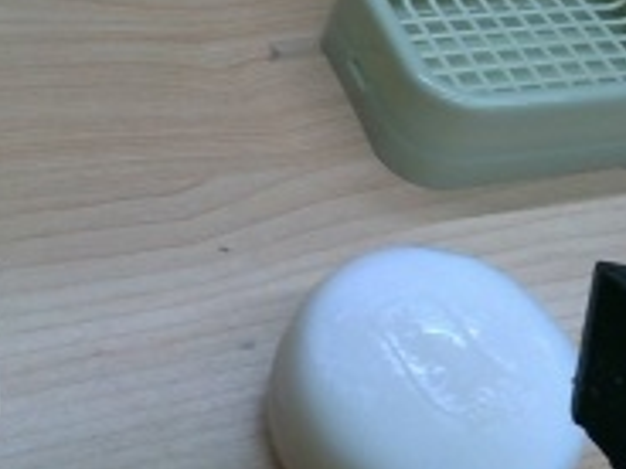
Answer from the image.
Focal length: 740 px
please estimate depth for the pale green soap dish located at (535, 52)
26.3 centimeters.

Point (253, 382) closer than 50 centimeters to the lens? (Y/N)
Y.

Identify whichever of point (233, 110) and point (464, 300) lies farther from the camera.
Point (233, 110).

Could you figure out which of point (501, 304) and point (120, 8) is farther away?
Point (120, 8).

What distance is point (250, 314) from the camera at?
19.6 centimeters.

What's the straight distance from point (250, 314) over to the pale green soap dish located at (535, 52)?
14.0 centimeters.

